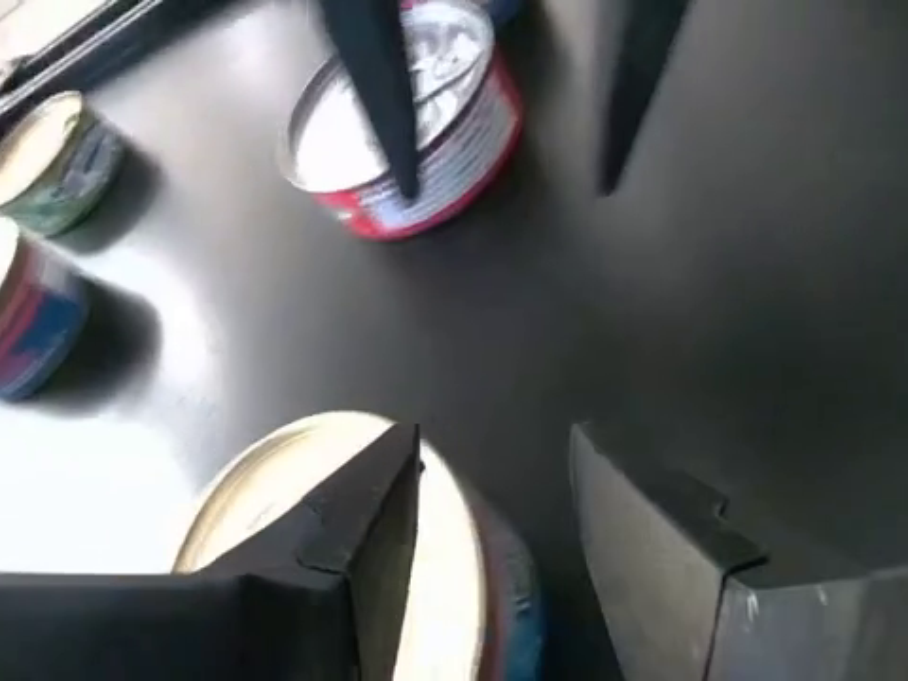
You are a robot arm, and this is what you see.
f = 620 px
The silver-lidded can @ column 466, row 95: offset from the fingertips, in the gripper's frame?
Left: 4 mm, up: 64 mm, forward: 116 mm
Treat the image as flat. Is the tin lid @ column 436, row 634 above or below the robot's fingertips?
Below
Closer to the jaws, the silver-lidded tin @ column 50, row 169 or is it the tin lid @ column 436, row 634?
The tin lid
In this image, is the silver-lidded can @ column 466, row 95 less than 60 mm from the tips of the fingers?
No
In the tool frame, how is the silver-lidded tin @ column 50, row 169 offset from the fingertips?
Left: 233 mm, up: 33 mm, forward: 255 mm
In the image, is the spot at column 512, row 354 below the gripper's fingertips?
No
